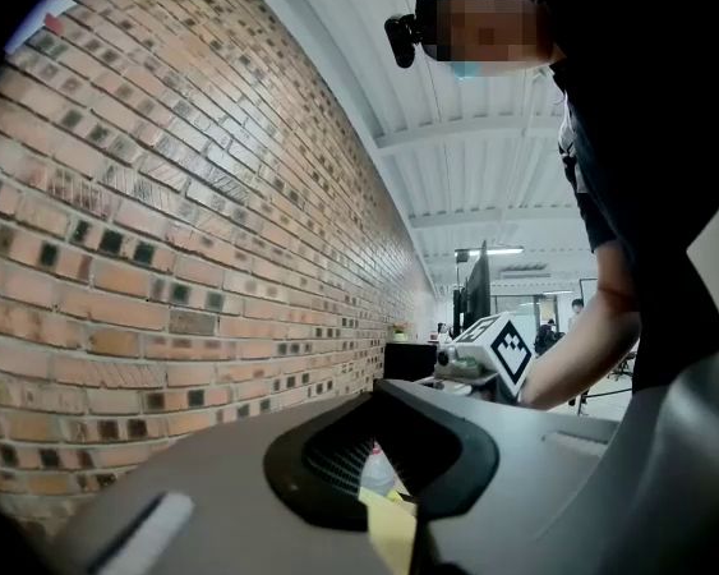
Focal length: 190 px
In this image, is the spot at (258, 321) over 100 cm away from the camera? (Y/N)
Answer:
N
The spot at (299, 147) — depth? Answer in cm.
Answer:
70.4
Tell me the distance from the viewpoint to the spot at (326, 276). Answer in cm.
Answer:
88.6
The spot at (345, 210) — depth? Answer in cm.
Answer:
105.8
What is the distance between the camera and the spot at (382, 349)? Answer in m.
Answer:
1.565
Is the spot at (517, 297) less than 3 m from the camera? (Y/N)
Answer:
N
